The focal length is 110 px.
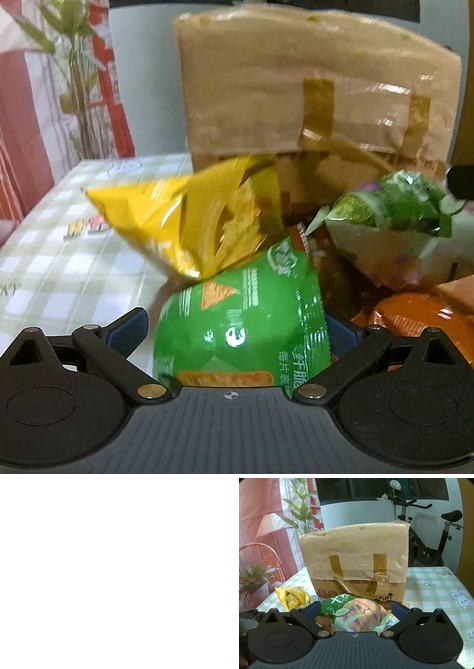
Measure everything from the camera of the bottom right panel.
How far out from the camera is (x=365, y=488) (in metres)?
1.24

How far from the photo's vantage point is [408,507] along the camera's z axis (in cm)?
116.6

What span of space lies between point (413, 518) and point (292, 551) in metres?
1.46

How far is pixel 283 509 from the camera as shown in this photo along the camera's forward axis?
1.608 ft

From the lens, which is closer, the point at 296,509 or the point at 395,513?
the point at 296,509

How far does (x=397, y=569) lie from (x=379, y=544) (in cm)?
6.7

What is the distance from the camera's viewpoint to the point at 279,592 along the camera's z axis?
24.3cm

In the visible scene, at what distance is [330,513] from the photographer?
3.550 ft

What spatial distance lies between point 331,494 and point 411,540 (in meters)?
1.16

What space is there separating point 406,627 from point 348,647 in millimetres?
41

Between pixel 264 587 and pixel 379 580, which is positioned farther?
pixel 264 587

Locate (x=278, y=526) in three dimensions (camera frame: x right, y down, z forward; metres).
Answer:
(-0.466, -0.296, 0.493)

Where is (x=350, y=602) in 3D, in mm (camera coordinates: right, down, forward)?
(-8, 47, 183)

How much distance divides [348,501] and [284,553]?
3.302 ft

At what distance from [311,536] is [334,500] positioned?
1.24 m

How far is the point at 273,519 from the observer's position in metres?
0.45

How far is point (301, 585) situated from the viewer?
49.0 cm

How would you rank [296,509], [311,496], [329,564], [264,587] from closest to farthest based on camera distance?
[329,564] < [264,587] < [296,509] < [311,496]

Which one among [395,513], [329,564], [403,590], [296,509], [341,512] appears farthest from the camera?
[395,513]

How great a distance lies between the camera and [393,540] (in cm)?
19.5

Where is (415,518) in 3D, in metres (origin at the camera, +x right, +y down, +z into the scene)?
(0.808, -0.751, 1.161)

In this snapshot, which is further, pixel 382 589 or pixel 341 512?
pixel 341 512

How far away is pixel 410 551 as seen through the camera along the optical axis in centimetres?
119.7
